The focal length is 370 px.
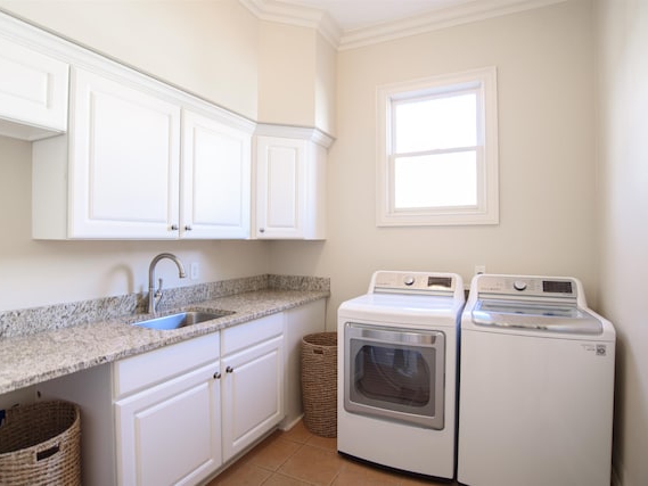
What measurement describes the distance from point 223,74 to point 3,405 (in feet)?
6.52

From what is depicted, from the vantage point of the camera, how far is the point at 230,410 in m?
2.00

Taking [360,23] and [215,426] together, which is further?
[360,23]

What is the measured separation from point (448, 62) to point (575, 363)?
2.12 m

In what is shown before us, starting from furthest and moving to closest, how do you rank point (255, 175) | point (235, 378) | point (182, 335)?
1. point (255, 175)
2. point (235, 378)
3. point (182, 335)

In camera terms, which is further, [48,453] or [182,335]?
[182,335]

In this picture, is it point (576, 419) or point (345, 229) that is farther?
point (345, 229)

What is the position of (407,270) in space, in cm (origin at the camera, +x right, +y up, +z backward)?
(62, -20, -282)

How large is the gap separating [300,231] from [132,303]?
3.90ft

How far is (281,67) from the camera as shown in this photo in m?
2.64

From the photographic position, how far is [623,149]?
1863 mm

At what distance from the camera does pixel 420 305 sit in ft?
7.24

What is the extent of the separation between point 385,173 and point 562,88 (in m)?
1.24

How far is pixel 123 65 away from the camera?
1.70 metres

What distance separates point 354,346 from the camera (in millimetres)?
2193

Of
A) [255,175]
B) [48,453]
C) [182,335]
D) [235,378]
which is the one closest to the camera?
[48,453]

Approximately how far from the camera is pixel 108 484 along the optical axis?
4.81ft

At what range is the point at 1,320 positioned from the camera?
1.55 meters

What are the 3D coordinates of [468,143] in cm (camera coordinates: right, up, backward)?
(105, 72, -274)

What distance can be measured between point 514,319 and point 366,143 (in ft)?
5.58

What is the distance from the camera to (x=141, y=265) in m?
2.15

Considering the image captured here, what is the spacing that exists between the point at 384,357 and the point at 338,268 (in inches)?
40.6

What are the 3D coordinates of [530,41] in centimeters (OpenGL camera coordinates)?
(136, 134, -249)
